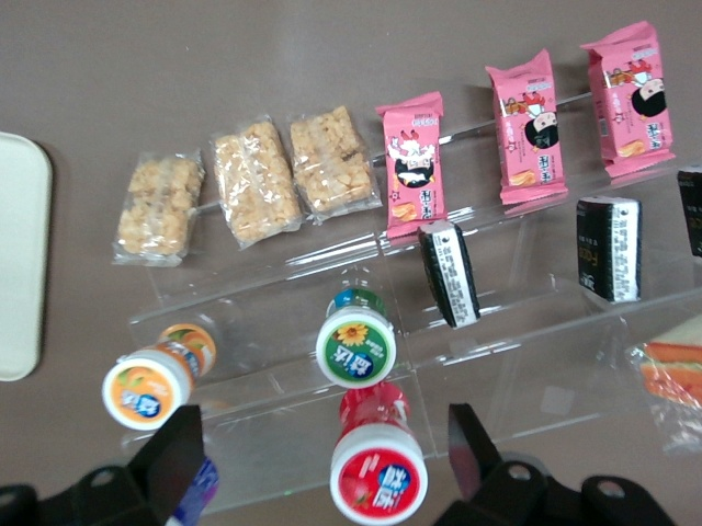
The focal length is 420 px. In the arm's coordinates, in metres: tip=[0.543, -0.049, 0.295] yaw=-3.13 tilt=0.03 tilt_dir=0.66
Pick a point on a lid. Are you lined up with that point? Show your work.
Lid: at (357, 351)
Where the gripper would land: (347, 313)
Error right in the picture ≈ 0.006 m
Error up in the picture ≈ -0.026 m
Picture right, in the arm's axes = (cos(yaw), sin(yaw)) = (cos(-3.13), sin(-3.13)) = (-1.000, -0.012)
Picture up, in the arm's axes = (-sin(yaw), cos(yaw)) = (0.012, -1.000)
Move = error right × picture right + error up × picture up = 0.006 × (-1.000, -0.012) + (-0.026) × (0.012, -1.000) = (-0.006, 0.026) m
Target = tip + move = (0.543, -0.049) + (-0.006, 0.026) = (0.537, -0.023) m
Distance to move = √((-0.006)² + 0.026²) = 0.027 m
Lined up (within 0.02 m)? 0.027 ≥ 0.02, so no
